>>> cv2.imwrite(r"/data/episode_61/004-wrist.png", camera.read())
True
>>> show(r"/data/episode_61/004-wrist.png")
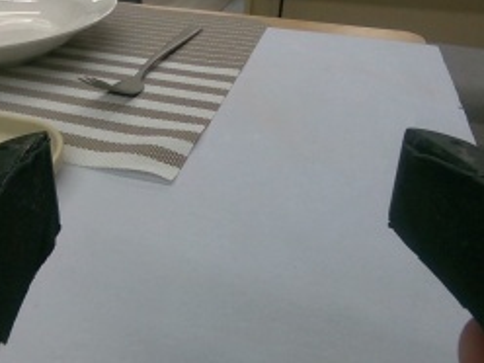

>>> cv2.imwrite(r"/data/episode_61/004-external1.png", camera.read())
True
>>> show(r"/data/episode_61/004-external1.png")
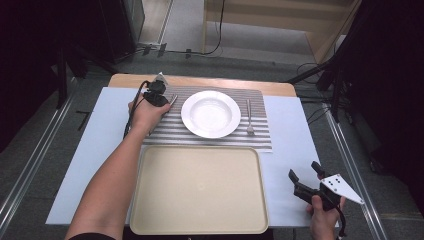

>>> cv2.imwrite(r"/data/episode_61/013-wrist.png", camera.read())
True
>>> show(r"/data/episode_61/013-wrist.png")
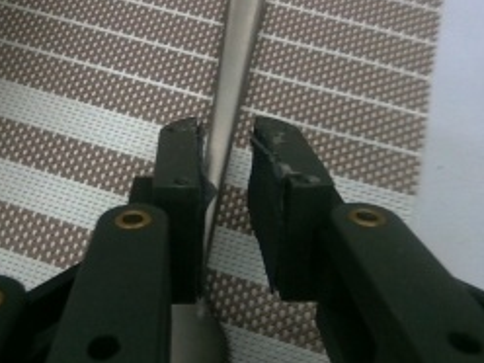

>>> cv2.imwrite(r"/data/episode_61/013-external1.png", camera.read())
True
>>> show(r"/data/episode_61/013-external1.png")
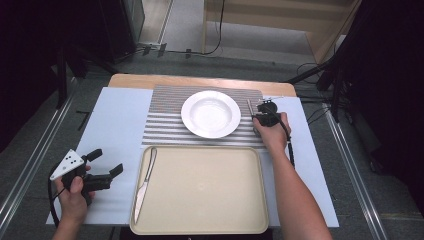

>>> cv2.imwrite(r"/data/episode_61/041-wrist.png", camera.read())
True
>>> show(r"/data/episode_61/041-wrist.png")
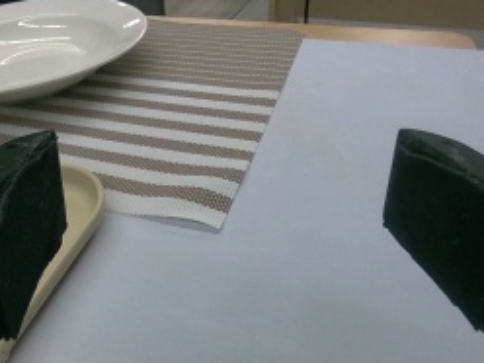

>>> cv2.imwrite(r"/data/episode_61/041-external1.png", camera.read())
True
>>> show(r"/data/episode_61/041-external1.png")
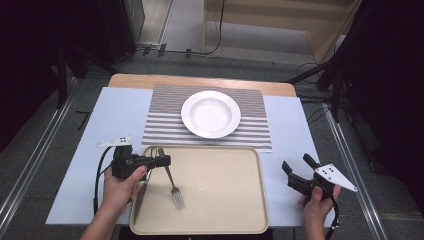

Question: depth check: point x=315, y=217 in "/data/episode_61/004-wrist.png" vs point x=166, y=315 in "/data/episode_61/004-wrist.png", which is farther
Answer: point x=315, y=217 in "/data/episode_61/004-wrist.png"

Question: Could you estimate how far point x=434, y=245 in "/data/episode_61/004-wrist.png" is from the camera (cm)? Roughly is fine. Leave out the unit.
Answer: 9

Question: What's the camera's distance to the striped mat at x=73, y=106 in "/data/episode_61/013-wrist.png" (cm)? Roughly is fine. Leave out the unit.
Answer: 12

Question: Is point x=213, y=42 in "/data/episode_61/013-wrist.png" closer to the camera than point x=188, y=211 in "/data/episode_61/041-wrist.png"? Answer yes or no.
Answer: Yes

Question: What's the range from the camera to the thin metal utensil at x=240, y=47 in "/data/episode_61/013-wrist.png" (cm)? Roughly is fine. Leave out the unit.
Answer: 12

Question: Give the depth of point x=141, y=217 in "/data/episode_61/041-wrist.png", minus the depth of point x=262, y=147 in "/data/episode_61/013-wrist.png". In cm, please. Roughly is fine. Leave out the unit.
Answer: 12

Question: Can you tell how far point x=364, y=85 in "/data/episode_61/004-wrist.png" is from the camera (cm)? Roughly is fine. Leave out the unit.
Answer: 33

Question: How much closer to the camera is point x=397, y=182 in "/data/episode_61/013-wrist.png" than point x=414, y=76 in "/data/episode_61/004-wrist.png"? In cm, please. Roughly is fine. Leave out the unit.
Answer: 22

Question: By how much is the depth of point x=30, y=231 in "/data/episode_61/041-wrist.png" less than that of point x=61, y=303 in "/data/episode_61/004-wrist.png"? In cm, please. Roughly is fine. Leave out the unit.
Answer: 8

